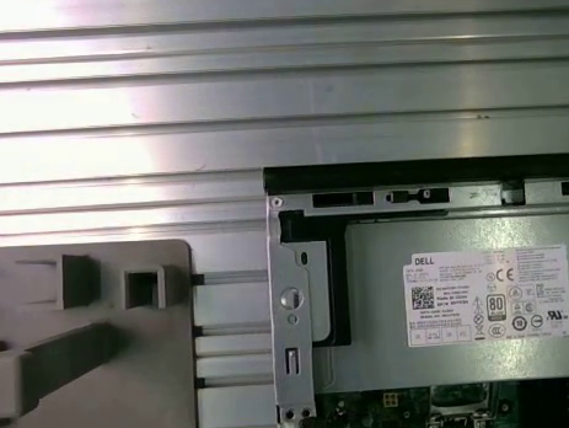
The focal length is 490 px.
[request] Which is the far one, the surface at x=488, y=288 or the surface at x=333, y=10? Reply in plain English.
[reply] It's the surface at x=333, y=10.
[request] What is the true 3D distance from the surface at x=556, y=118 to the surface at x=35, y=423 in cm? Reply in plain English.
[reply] About 47.3 centimetres apart.
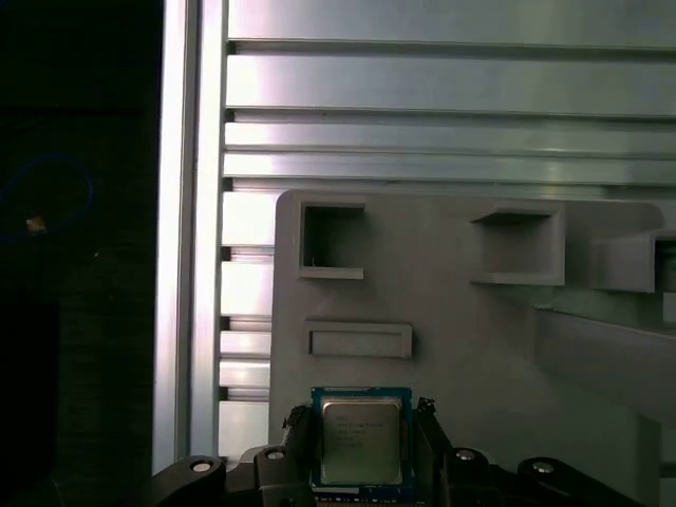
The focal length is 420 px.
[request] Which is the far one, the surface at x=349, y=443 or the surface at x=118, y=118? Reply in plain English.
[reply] It's the surface at x=118, y=118.
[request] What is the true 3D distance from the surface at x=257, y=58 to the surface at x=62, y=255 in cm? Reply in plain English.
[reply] About 111.0 centimetres apart.
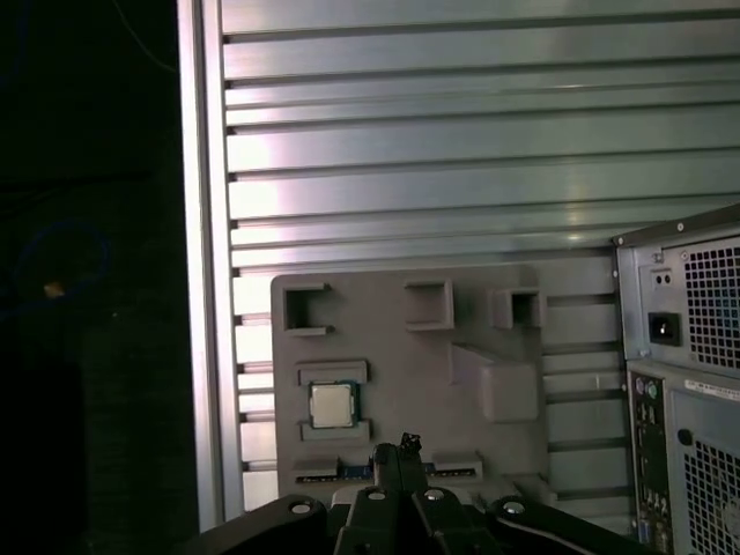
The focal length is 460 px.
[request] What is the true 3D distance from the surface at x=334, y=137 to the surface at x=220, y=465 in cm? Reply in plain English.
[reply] About 29.2 centimetres apart.
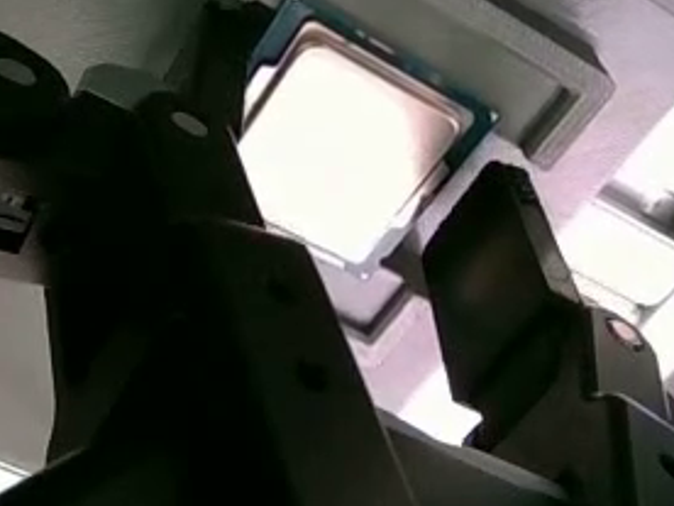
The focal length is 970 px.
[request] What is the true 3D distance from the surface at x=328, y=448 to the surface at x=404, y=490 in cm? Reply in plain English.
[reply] About 0.7 centimetres apart.
